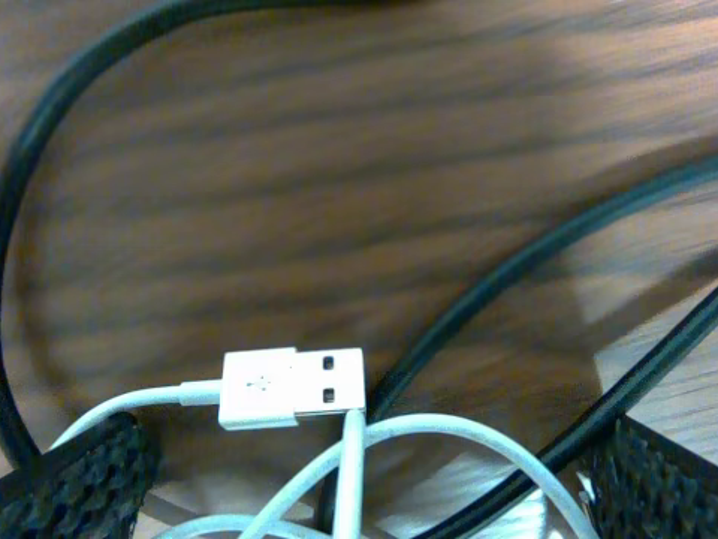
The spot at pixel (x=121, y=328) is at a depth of 9.4 cm.
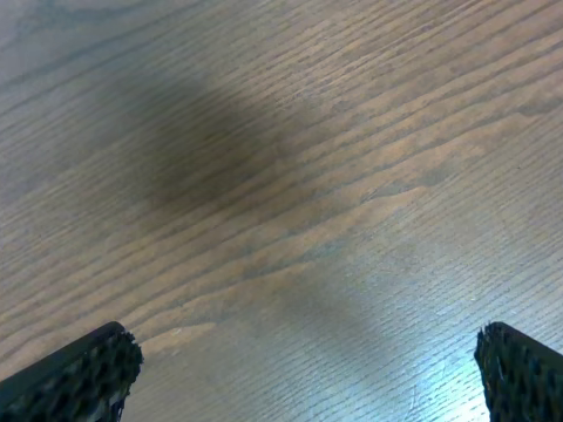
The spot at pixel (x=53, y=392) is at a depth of 7.1 cm.
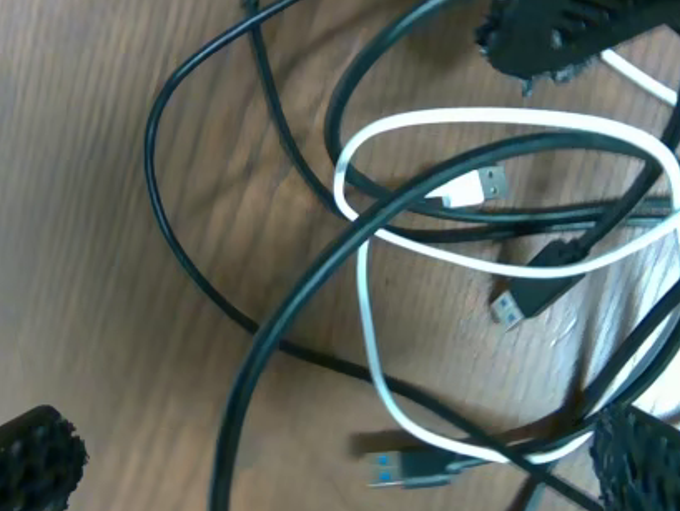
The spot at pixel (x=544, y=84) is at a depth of 19.6 cm.
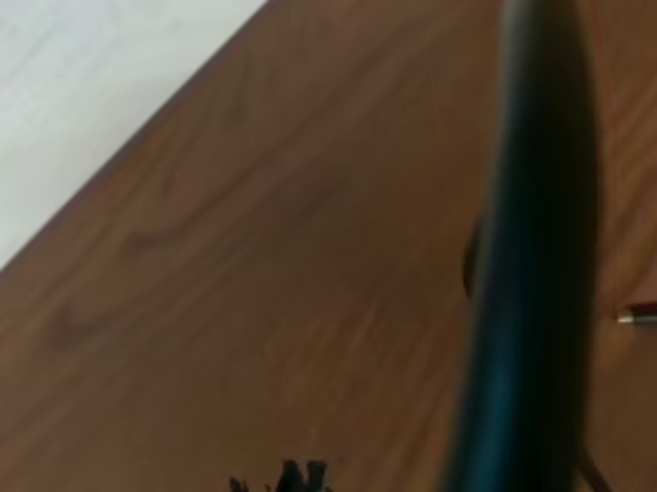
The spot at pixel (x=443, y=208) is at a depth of 50.9 cm.
